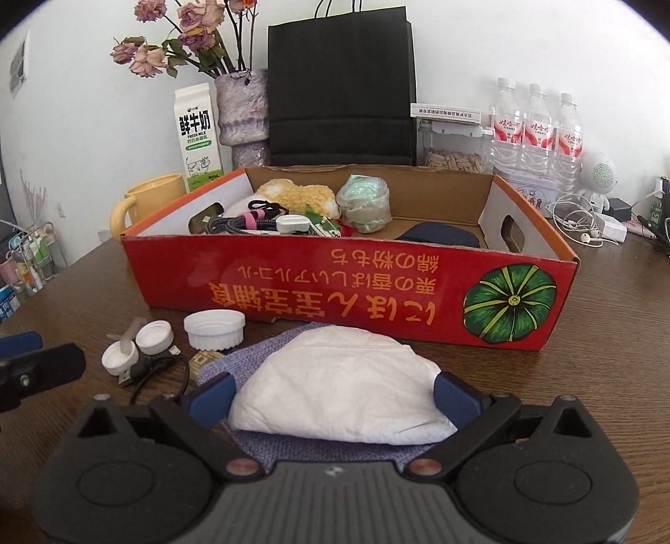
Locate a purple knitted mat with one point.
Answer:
[260, 352]

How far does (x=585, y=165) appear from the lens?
1.271 feet

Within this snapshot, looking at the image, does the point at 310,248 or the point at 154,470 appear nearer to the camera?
the point at 154,470

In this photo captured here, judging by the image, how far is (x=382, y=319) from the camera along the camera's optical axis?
192 mm

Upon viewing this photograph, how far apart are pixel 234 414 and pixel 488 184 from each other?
35.5cm

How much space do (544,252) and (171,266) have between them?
10.59 inches

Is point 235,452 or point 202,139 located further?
point 202,139

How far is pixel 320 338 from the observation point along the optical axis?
0.512 feet

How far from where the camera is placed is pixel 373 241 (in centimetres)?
16.1

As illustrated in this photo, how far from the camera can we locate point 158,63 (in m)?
0.37

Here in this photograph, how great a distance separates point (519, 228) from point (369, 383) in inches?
8.05

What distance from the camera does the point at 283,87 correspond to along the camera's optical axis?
17.47 inches

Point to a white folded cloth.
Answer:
[339,389]

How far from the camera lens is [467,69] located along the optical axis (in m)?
0.41

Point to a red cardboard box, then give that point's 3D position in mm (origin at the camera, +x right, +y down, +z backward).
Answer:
(348, 289), at (7, -8, -184)

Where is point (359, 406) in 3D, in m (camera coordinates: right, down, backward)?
(0.009, 0.042, -0.119)

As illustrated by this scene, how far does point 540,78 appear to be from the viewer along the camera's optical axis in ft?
1.19

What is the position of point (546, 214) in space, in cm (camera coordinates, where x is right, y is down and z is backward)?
(33.3, -13.9, -39.6)

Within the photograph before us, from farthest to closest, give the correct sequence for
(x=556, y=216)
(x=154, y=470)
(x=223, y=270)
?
(x=556, y=216) > (x=223, y=270) > (x=154, y=470)

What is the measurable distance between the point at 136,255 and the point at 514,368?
28.5cm
